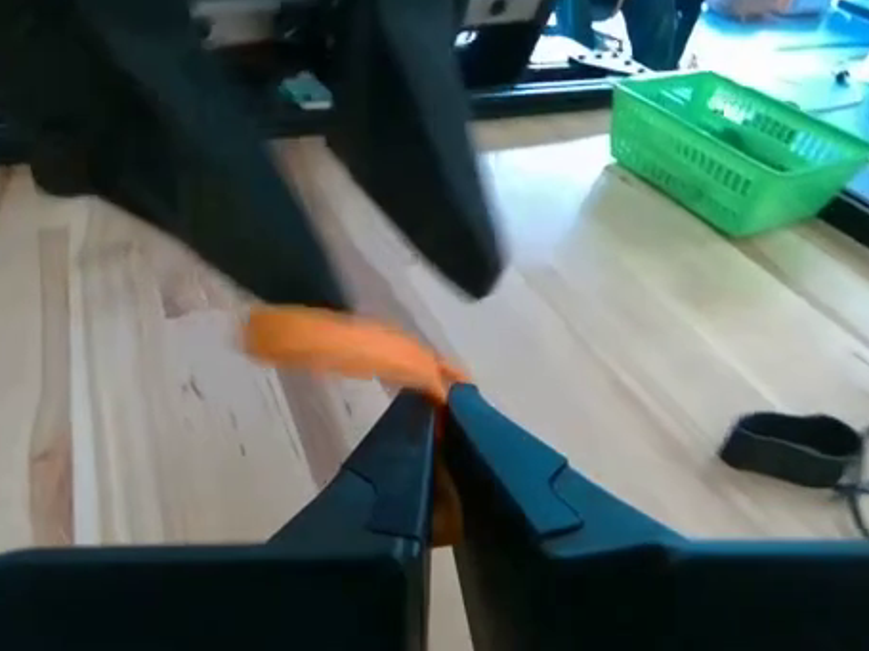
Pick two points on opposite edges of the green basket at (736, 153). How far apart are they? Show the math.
Actual span ≈ 15.8 cm
Edges: (614, 100), (826, 201)
Span in the image = √((826 − 614)² + (201 − 100)²) = 235 px
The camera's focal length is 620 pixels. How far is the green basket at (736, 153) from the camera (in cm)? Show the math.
Distance = focal length × actual span / span in the image = 620 × 15.8 / 235 = 41.7 cm
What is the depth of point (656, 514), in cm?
24.7
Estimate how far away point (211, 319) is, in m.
0.31
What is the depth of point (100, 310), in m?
0.31
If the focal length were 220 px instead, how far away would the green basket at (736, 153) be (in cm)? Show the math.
Distance = focal length × actual span / span in the image = 220 × 15.8 / 235 = 14.8 cm
